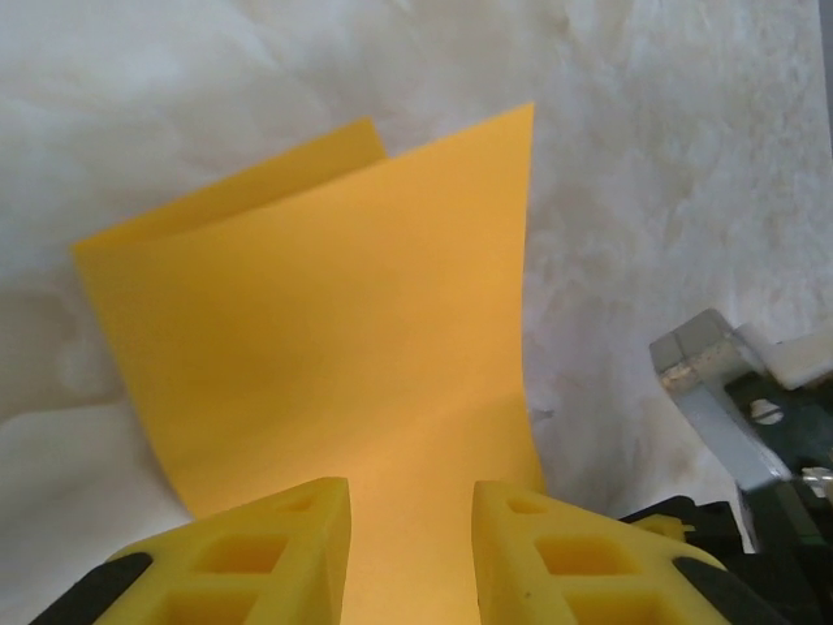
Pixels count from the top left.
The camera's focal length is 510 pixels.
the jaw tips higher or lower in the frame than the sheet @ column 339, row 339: lower
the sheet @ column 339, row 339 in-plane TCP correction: 2 cm to the left; 1 cm up
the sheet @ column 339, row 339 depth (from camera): 14 cm
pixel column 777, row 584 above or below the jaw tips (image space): below
